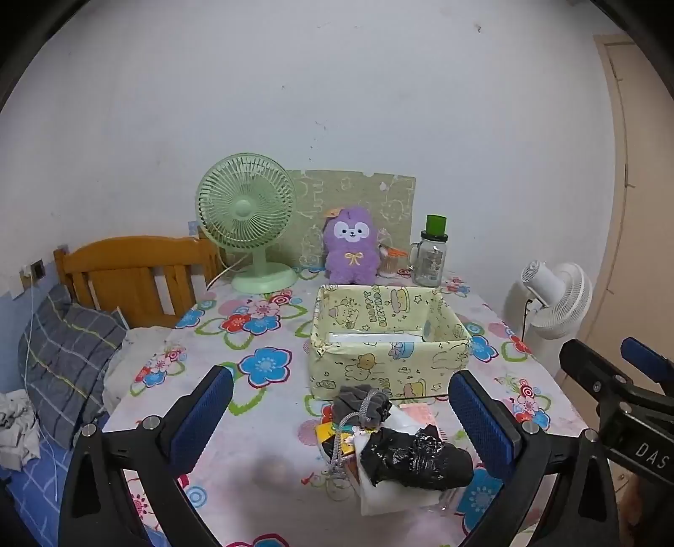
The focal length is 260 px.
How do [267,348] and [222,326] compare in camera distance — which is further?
[222,326]

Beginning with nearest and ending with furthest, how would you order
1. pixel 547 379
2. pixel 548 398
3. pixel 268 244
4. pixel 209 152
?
pixel 548 398 → pixel 547 379 → pixel 268 244 → pixel 209 152

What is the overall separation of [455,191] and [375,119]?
319 mm

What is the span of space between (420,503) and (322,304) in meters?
0.292

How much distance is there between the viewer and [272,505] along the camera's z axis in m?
0.185

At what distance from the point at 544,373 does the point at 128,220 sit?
121.1 cm

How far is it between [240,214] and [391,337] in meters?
0.368

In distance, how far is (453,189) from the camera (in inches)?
27.08

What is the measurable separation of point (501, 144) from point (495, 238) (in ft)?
1.074

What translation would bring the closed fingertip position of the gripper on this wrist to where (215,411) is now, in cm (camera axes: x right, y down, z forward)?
(-4.9, 1.2, -4.4)

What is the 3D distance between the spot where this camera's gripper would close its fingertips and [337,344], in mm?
145

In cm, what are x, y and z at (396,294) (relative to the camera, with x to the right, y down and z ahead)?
(9.1, 0.1, 41.3)

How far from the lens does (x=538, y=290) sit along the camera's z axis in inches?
25.98

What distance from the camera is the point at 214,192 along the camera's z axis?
0.456 m

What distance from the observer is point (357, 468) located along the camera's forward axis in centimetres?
21.0

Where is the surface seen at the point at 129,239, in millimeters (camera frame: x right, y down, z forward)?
(-712, -186, 652)

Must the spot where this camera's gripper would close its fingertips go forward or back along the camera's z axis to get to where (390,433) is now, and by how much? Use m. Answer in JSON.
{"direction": "forward", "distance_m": 0.073}

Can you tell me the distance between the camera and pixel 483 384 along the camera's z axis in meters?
0.339

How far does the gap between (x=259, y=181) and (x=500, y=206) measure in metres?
0.738

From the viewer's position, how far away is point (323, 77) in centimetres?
53.0

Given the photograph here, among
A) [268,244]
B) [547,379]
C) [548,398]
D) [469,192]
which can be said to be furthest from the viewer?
[469,192]

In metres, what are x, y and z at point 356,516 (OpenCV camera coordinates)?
(0.016, 0.213, 0.180)

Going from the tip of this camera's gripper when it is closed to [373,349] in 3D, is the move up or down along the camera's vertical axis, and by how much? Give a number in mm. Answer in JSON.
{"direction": "down", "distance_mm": 25}

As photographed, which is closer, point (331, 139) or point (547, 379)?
point (547, 379)

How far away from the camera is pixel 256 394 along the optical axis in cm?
32.5

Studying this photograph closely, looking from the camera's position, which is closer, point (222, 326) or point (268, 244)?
point (222, 326)

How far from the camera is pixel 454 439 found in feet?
0.846
